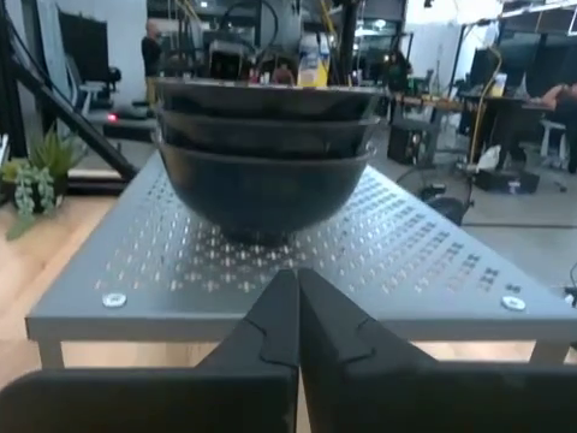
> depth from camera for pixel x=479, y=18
Pixel x=479, y=18 appears at a camera distance of 491.3 cm.
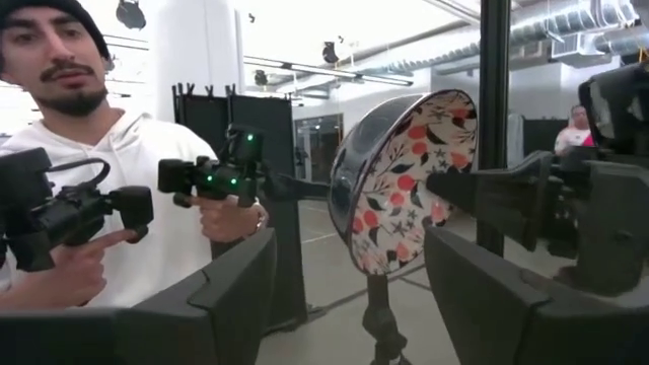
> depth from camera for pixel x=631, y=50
Pixel x=631, y=50 appears at a camera distance of 351.1 cm.
